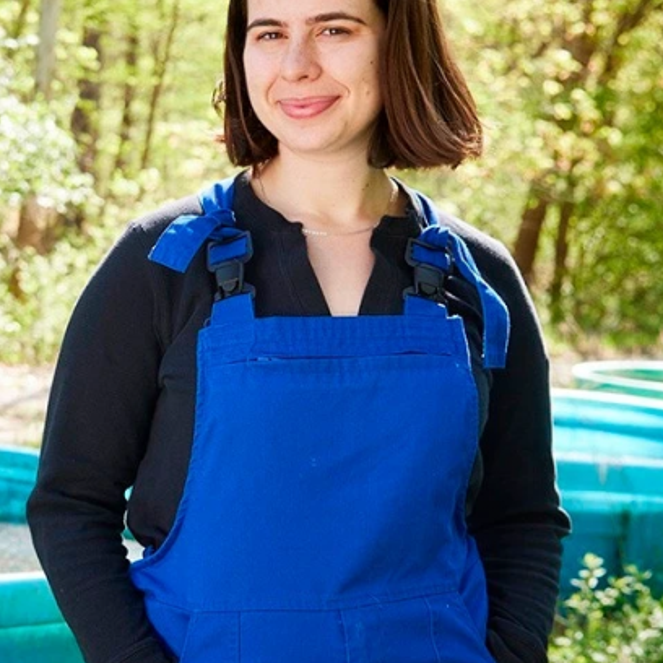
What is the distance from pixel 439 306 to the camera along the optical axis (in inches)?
75.4

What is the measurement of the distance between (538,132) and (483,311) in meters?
13.5

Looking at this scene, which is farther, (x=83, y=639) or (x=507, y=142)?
(x=507, y=142)

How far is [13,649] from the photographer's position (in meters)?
3.29

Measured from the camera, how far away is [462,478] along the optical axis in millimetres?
1901

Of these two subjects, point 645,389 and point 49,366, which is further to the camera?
point 49,366

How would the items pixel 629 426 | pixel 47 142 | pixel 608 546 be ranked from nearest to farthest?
pixel 608 546, pixel 629 426, pixel 47 142

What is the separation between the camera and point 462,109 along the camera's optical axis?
2165 millimetres

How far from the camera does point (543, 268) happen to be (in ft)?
63.3

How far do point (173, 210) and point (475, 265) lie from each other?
17.6 inches

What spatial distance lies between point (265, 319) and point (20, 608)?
170cm

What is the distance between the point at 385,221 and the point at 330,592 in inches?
21.3

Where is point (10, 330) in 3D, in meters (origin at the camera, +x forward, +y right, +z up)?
(11.06, -2.42, 0.01)

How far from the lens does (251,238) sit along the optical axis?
190 cm

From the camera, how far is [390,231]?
6.58ft

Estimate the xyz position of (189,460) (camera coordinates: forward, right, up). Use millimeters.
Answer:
(1804, -175, -159)

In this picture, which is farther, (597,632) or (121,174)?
(121,174)

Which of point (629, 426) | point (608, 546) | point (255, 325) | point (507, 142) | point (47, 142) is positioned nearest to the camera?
point (255, 325)

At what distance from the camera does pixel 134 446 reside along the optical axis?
1857mm

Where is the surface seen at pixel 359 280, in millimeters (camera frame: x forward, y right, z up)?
(1945, 38, 68)

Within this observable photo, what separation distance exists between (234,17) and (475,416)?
666 mm

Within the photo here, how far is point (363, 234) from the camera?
2.01 m

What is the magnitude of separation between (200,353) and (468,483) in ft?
1.44
